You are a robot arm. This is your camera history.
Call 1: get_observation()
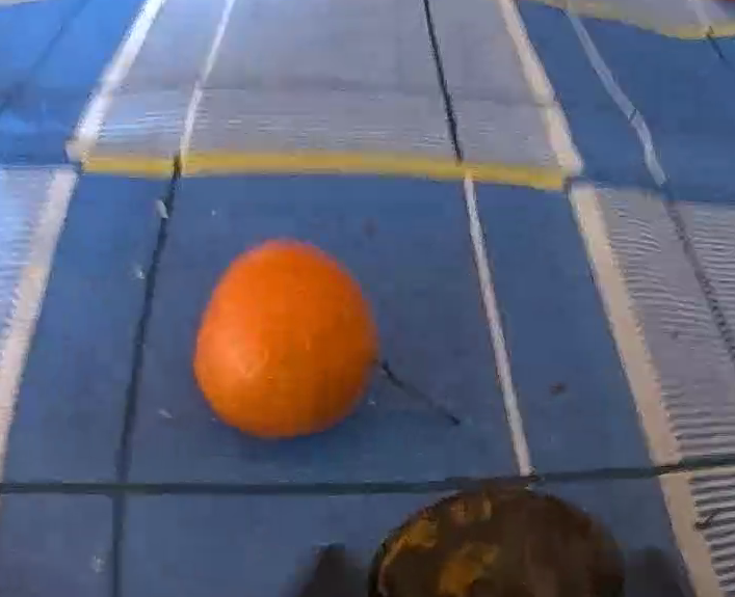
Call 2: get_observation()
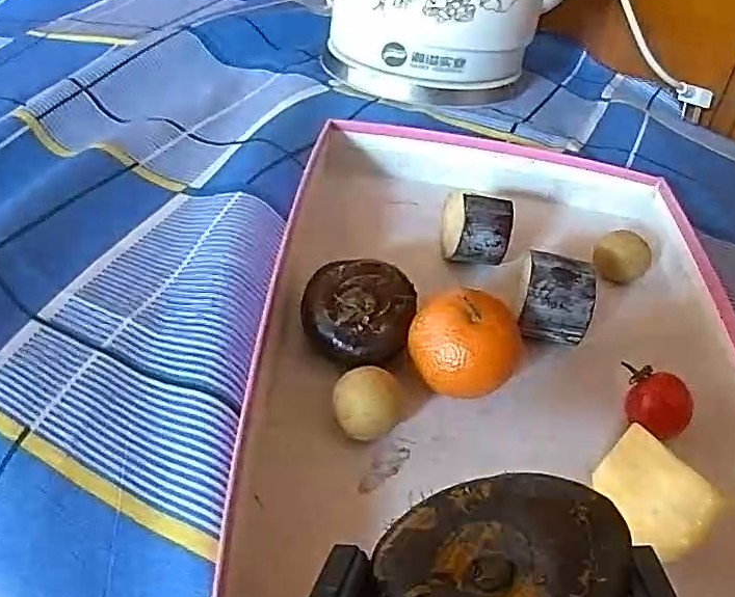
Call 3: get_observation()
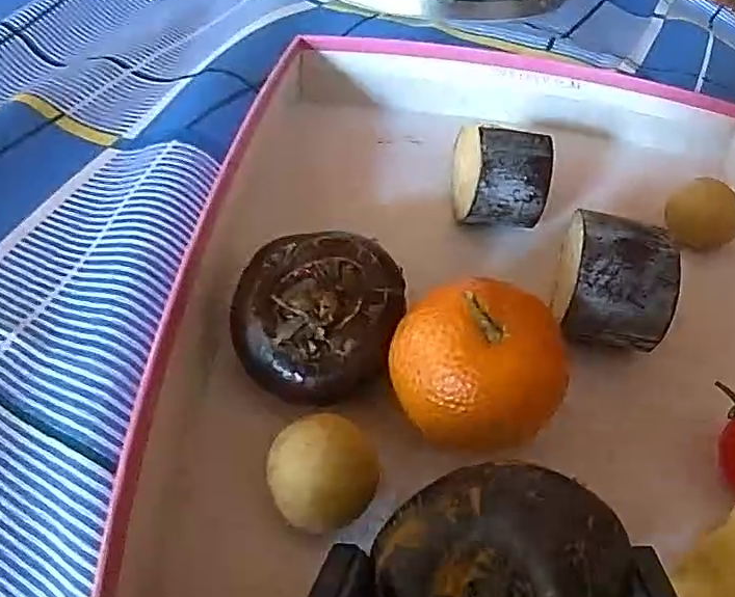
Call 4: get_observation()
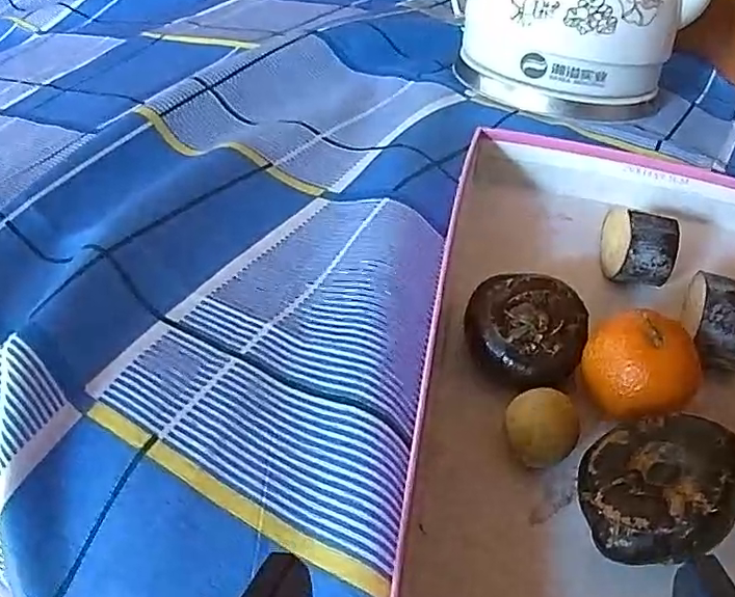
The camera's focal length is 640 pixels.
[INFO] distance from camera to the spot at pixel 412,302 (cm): 23.5
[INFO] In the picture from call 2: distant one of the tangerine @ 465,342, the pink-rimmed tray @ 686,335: pink-rimmed tray
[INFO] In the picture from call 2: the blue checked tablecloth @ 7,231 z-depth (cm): 26.2
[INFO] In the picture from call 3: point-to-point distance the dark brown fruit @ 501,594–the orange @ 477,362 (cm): 4.7
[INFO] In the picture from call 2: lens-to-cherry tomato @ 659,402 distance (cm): 21.2
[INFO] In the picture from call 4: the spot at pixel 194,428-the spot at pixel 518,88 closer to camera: spot at pixel 194,428
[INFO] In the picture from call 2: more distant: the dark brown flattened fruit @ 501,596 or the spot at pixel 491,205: spot at pixel 491,205
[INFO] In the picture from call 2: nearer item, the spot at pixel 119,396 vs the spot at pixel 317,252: spot at pixel 119,396
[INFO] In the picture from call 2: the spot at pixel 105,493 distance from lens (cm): 18.9
